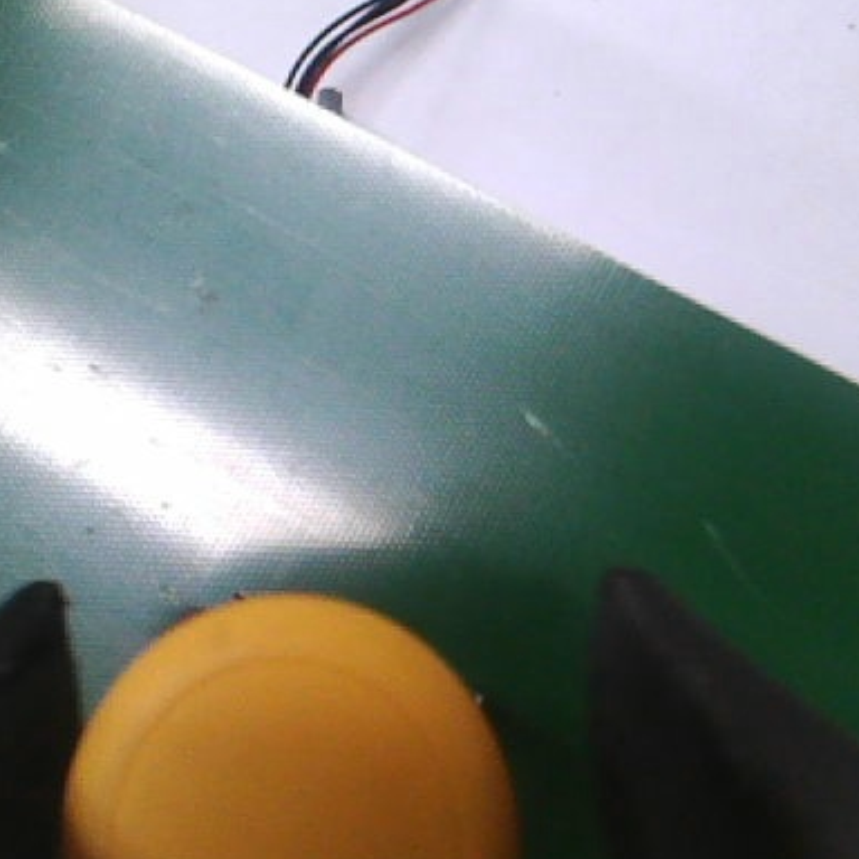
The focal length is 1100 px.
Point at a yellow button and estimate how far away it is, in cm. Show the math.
Pixel: (285, 766)
Edge pixels: (77, 759), (502, 759)
Size in the image = 502 - 77 = 425 px
Real size ~ 3.7 cm
Distance = focal length * real size / size in the image = 1100 * 3.7 / 425 = 9.6 cm
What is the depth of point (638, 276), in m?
0.177
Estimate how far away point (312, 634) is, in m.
0.100
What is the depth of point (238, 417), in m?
0.174
